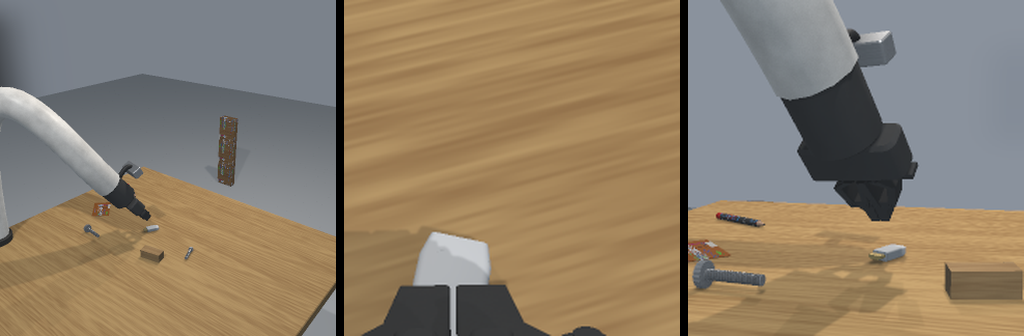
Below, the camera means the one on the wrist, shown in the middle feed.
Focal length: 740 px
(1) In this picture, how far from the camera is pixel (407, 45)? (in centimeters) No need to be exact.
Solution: 22 centimeters
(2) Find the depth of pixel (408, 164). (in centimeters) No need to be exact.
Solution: 21 centimeters
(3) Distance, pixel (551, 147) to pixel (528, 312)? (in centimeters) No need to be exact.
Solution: 5 centimeters
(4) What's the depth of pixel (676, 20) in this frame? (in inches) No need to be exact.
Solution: 10 inches
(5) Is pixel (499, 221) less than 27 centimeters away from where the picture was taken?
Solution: yes
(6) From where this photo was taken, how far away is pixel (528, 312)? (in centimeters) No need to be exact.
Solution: 20 centimeters
